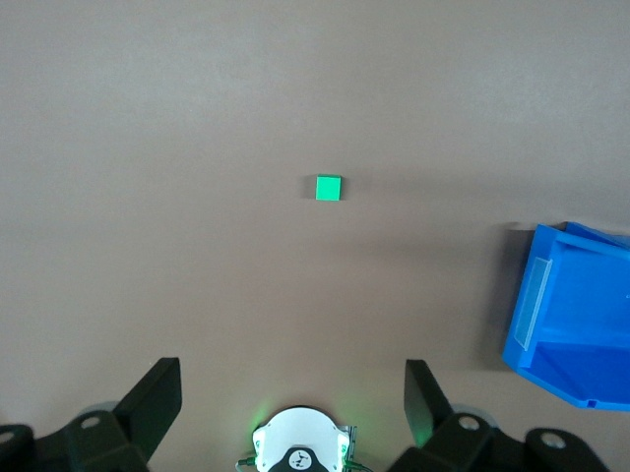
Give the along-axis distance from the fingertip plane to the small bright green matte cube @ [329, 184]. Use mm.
414 mm
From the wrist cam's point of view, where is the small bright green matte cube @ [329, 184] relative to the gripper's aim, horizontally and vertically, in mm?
right: 26 mm / up: 109 mm
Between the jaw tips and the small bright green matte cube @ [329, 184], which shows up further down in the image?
the jaw tips
